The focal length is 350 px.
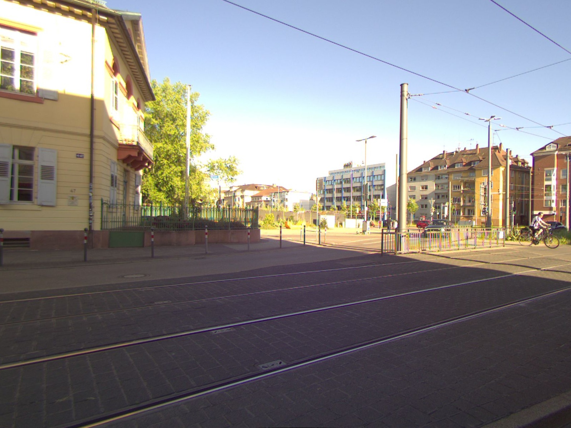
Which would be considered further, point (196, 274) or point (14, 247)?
point (14, 247)

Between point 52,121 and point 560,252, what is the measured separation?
66.6 feet

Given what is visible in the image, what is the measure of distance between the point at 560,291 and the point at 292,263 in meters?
5.96

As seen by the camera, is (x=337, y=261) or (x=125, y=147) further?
(x=125, y=147)

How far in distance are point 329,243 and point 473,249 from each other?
6.44 metres

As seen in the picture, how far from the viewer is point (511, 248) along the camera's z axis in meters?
15.6

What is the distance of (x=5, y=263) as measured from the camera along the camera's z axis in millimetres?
10014

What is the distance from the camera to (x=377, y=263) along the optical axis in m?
10.0

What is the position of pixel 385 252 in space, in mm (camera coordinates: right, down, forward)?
(3645, 1344, 12601)

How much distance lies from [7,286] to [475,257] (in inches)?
508

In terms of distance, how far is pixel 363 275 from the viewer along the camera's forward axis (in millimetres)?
8135

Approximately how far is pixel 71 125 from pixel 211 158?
45336mm

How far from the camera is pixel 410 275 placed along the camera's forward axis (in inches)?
320

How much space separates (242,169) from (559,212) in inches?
2771

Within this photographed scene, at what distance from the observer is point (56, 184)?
13.6 m

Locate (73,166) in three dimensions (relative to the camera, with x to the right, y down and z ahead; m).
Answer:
(-8.12, -1.77, 13.84)

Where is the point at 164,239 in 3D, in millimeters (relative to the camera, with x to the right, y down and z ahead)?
(-5265, 1084, 15550)

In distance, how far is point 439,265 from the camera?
9810 millimetres

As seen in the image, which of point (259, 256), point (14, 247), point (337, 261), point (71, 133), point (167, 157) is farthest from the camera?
point (167, 157)

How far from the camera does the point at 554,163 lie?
252ft

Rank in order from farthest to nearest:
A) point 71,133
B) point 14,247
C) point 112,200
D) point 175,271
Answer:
point 112,200, point 71,133, point 14,247, point 175,271

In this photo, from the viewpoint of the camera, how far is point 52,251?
40.4ft
